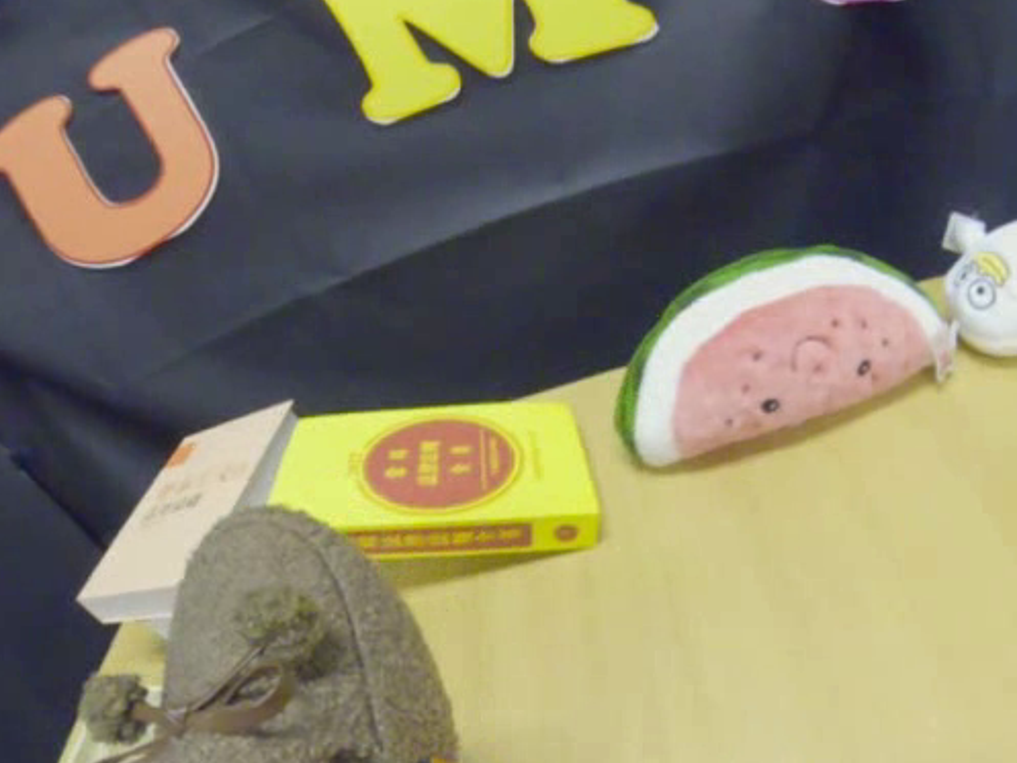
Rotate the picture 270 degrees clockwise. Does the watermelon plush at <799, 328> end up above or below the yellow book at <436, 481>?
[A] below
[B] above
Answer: B
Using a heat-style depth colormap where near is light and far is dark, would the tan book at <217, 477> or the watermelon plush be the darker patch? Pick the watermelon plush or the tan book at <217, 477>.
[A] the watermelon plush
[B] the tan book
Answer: B
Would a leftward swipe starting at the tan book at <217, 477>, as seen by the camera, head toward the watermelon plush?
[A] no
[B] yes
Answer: A
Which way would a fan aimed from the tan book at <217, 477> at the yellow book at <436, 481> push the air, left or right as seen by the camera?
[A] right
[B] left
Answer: A
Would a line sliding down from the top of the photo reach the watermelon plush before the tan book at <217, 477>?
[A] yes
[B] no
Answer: A
